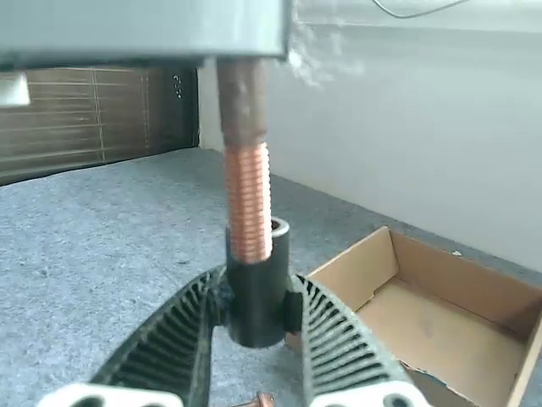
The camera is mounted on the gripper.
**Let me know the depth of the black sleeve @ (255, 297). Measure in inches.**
4.2 inches

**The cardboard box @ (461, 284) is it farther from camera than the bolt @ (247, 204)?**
Yes

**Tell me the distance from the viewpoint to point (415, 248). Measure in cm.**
36.8 centimetres

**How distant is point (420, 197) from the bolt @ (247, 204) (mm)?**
440 millimetres

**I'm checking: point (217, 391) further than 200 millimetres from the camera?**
Yes

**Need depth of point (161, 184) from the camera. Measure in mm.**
603 millimetres

